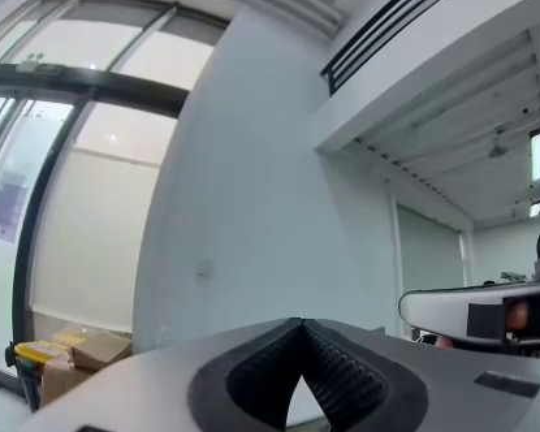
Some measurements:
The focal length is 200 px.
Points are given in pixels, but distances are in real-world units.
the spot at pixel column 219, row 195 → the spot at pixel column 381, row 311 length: 1.78 metres
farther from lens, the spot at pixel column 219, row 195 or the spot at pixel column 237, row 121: The spot at pixel column 237, row 121
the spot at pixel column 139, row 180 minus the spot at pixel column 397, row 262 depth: -0.48 metres
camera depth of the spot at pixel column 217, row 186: 1.26 metres
